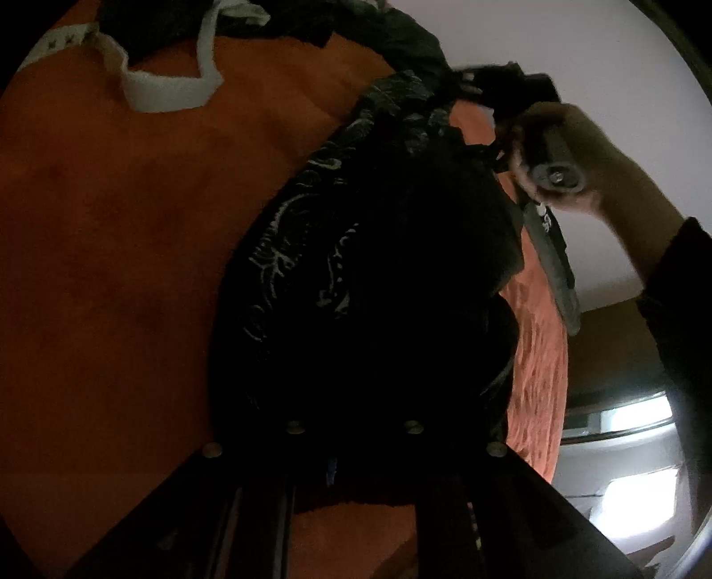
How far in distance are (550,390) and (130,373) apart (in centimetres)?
77.6

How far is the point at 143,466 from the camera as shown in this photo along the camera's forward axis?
3.37 inches

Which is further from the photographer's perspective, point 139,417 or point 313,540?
point 313,540

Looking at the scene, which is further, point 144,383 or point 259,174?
point 259,174

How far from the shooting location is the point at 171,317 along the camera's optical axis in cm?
11.5

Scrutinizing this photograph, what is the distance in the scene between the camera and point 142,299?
10.7 cm

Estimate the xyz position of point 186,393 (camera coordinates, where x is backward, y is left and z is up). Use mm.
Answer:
(-112, 80, -44)

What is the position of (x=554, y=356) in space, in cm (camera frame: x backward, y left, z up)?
(-62.5, -57.2, -15.3)

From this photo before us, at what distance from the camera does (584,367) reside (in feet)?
3.653

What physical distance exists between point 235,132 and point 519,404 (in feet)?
1.679

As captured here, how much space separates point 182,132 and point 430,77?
1.428 ft

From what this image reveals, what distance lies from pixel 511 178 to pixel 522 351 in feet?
1.891

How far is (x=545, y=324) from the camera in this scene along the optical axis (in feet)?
1.941

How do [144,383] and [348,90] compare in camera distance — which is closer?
[144,383]

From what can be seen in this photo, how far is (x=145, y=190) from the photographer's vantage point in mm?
113

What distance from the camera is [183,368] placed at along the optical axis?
114mm

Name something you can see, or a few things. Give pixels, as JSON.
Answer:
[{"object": "white strap", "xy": [165, 96]}, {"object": "orange blanket", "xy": [111, 245]}]

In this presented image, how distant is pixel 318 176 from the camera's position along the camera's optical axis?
0.606 feet
